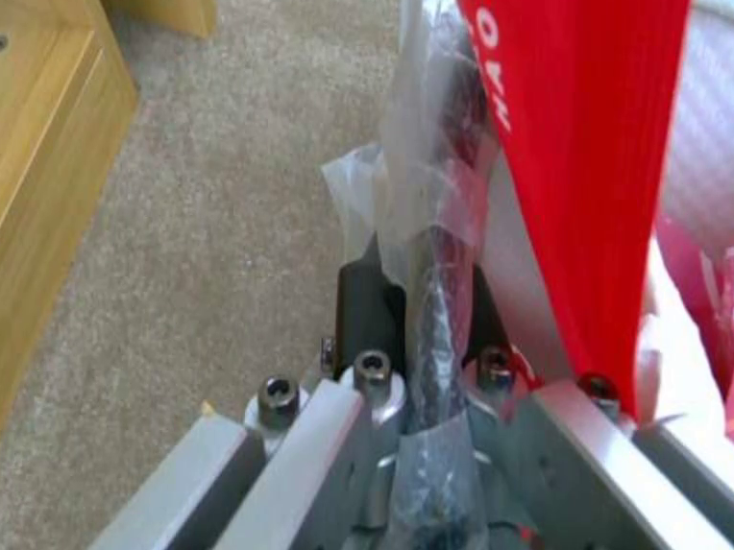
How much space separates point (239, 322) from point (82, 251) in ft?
0.515

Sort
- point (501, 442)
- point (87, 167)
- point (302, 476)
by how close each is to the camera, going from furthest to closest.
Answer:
point (87, 167) → point (501, 442) → point (302, 476)

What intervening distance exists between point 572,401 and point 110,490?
38.2 centimetres

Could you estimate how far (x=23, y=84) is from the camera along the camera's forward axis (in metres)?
0.363

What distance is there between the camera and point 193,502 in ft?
0.227

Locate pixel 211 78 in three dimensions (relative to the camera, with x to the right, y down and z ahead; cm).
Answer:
(-16.6, -15.8, 49.0)

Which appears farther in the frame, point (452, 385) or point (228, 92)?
point (228, 92)

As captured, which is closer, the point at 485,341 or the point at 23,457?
the point at 485,341

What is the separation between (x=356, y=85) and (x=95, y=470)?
36.2 centimetres

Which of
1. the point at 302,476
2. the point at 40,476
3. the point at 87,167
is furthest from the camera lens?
the point at 87,167

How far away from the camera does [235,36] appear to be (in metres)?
0.508

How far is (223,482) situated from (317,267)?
361mm

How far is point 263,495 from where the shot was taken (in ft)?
0.231

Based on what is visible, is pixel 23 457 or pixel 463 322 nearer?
pixel 463 322

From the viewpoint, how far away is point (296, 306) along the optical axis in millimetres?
421

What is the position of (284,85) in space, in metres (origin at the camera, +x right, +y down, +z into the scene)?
(-0.088, -0.152, 0.493)

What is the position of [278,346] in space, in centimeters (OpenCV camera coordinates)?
(-7.8, 4.7, 40.9)

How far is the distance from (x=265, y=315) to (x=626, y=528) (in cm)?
37.2

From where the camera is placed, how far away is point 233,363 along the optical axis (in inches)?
15.79

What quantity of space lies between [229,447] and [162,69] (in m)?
0.494

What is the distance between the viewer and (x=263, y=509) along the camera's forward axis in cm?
6.8

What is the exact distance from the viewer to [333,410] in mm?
86

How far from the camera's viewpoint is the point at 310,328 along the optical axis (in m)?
0.415
